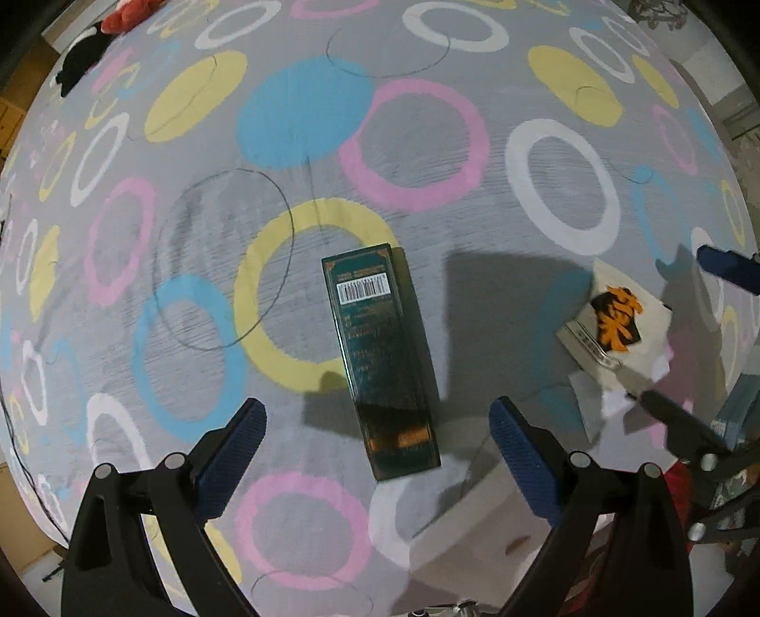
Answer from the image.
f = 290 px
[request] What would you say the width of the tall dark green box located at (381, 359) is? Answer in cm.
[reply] About 3.4 centimeters.
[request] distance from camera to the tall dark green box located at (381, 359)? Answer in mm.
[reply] It's roughly 135 millimeters from the lens.
